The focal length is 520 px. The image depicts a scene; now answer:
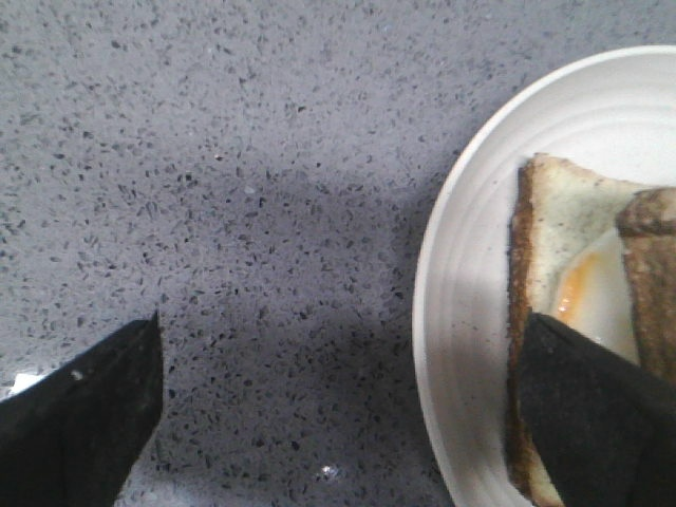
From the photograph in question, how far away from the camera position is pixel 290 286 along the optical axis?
6.72 inches

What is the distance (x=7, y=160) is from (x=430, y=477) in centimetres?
16.8

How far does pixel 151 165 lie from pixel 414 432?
0.122 metres

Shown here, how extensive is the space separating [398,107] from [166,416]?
0.129m

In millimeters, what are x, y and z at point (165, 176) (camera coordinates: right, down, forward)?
(-57, -18, 172)

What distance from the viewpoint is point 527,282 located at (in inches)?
6.50

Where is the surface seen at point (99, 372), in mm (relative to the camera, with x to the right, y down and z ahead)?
(-38, 23, 83)

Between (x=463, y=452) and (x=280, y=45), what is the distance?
147mm

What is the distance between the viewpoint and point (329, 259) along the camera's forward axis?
17.4 cm

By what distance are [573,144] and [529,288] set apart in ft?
0.196

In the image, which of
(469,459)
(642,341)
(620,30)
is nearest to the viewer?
(642,341)

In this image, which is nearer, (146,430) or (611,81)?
(146,430)

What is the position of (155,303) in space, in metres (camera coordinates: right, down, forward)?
(-0.058, 0.023, 0.164)

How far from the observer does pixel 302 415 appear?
163 millimetres

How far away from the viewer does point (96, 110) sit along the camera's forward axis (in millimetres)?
173

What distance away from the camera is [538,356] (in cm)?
10.3

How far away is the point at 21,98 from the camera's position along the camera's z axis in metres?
0.170

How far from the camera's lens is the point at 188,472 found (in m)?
0.156

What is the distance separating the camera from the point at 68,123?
0.171 m

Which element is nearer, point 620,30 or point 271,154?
point 271,154

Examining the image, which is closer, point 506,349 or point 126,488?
point 126,488

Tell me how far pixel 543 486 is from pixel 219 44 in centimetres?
17.6

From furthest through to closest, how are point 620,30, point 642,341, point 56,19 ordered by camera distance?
point 620,30
point 56,19
point 642,341
